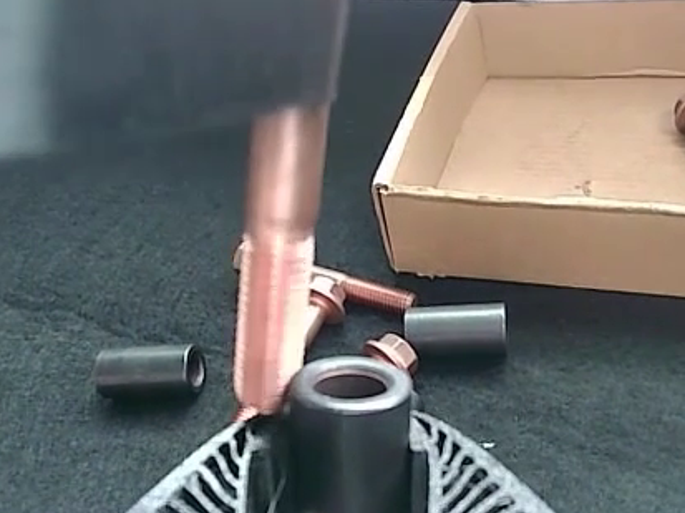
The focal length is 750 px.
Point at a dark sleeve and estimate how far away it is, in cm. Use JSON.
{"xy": [349, 490], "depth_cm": 11.7}
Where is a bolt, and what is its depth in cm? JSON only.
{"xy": [286, 233], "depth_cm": 11.1}
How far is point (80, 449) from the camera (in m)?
0.27
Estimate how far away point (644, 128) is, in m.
0.34
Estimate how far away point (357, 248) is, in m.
0.32
